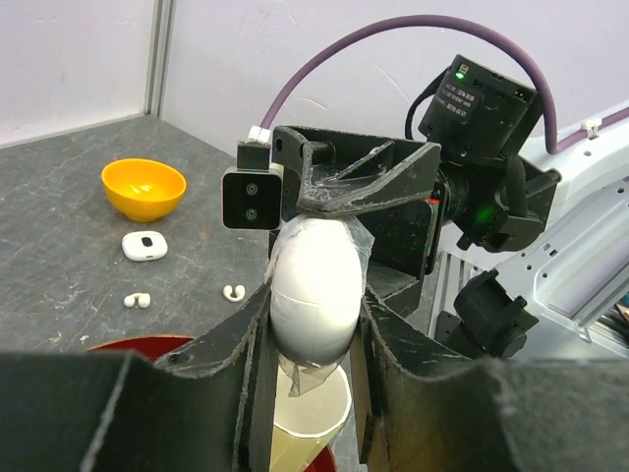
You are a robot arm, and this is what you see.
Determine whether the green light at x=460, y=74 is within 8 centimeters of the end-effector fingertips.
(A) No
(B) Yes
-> (A)
